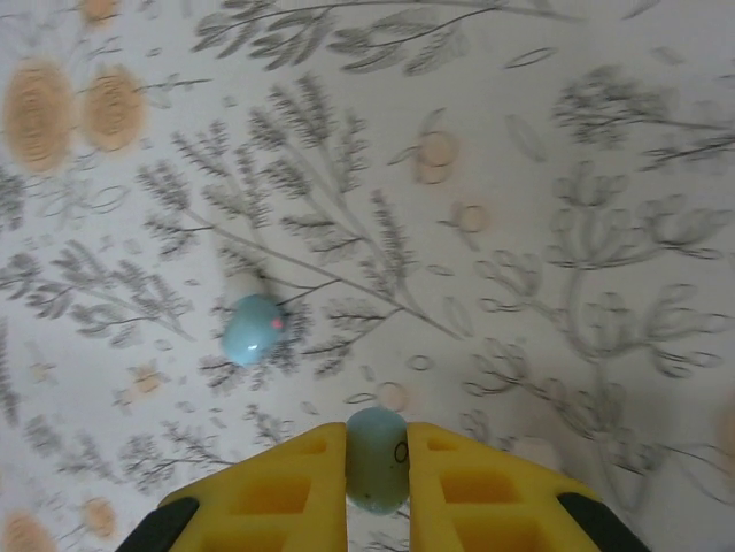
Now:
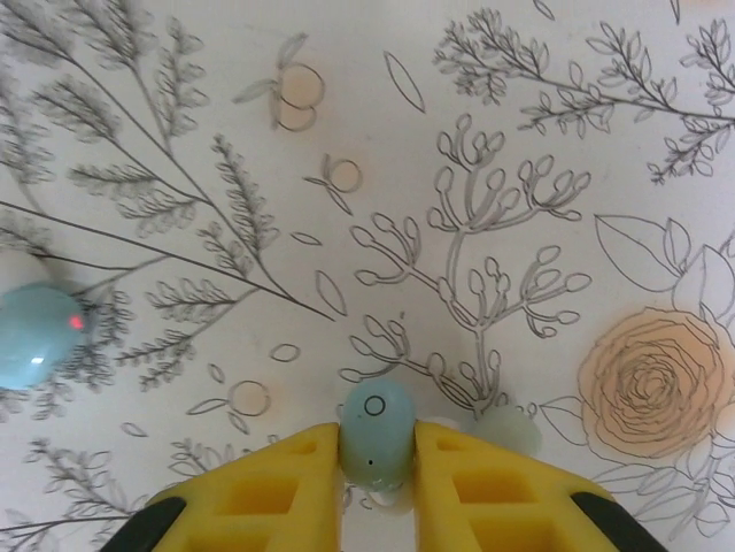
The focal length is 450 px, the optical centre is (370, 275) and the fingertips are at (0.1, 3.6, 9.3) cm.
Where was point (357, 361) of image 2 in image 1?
[480, 377]
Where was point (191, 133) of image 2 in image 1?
[357, 189]
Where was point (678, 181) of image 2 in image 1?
out of view
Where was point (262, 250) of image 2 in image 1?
[405, 278]
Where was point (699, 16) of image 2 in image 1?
out of view
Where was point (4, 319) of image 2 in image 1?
[235, 317]
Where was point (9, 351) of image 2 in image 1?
[237, 339]
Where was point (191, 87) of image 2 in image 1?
[359, 156]
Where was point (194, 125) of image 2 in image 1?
[360, 183]
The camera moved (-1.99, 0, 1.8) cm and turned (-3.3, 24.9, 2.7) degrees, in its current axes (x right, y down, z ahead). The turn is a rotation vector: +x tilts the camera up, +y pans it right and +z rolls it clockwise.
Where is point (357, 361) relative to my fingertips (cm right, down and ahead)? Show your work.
Same point in image 1: (480, 377)
Lens distortion: small
With the camera's turn undone = (480, 377) rotated by (3.3, -24.9, -2.7) degrees = (285, 348)
Disparity in x = 285 − 357 = -72 px
Pixels from centre = 285 − 370 = -85 px
Depth = (focal length × move right − pixels from centre × move ahead) / disparity = (450 × (-1.99) − (-85) × 1.8) / (-72) = (-895.5 − (-153)) / (-72) = -742.5 / (-72) = 10.3 cm
Right of the camera = (x − centre x) × depth / focal length = (357 − 370) × 10.3 / 450 = -0.3 cm
Down from the camera = (y − centre y) × depth / focal length = (361 − 275) × 10.3 / 450 = 2.0 cm
From the fingertips = (right, down, depth) − fingertips = (-0.3, 2.0, 10.3) − (0.1, 3.6, 9.3) = (-0.4, -1.6, 1.0) cm
Between the fingers? no
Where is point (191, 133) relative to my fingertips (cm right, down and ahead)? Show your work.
Same point in image 1: (357, 189)
Lens distortion: small
With the camera's turn undone = (357, 189) rotated by (3.3, -24.9, -2.7) degrees = (138, 155)
Disparity in x = 138 − 191 = -53 px
Pixels from centre = 138 − 370 = -232 px
Depth = (focal length × move right − pixels from centre × move ahead) / disparity = (450 × (-1.99) − (-232) × 1.8) / (-53) = (-895.5 − (-417.6)) / (-53) = -477.9 / (-53) = 9.0 cm
Right of the camera = (x − centre x) × depth / focal length = (191 − 370) × 9.0 / 450 = -3.6 cm
Down from the camera = (y − centre y) × depth / focal length = (133 − 275) × 9.0 / 450 = -2.8 cm
From the fingertips = (right, down, depth) − fingertips = (-3.6, -2.8, 9.0) − (0.1, 3.6, 9.3) = (-3.7, -6.4, -0.3) cm
Between the fingers? no
